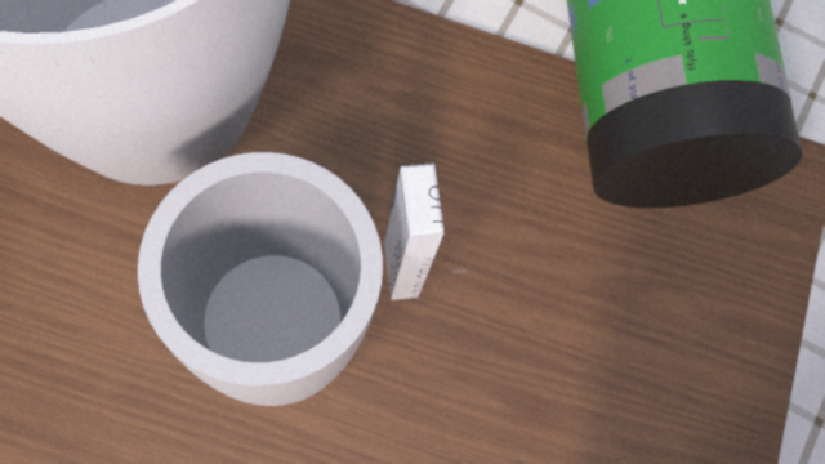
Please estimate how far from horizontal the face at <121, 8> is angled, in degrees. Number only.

0

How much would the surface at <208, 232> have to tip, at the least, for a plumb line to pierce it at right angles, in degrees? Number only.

87

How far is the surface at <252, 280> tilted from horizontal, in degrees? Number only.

0

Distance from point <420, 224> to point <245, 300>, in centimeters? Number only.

7.4

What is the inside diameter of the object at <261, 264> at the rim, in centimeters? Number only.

4.5

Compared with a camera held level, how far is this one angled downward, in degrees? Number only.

71

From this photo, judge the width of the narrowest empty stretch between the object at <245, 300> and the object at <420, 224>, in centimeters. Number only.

0.7

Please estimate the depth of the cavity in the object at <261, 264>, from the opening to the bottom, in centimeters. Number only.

5.7

